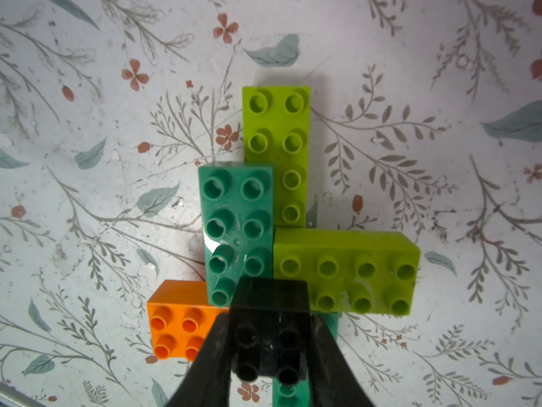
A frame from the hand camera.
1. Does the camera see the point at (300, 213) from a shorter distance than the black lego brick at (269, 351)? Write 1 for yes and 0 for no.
0
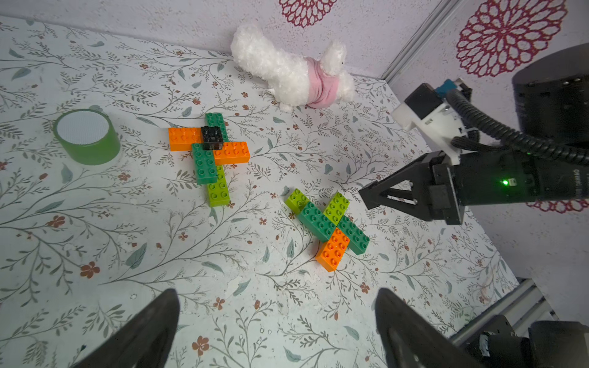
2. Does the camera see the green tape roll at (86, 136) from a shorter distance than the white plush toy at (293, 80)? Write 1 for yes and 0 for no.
1
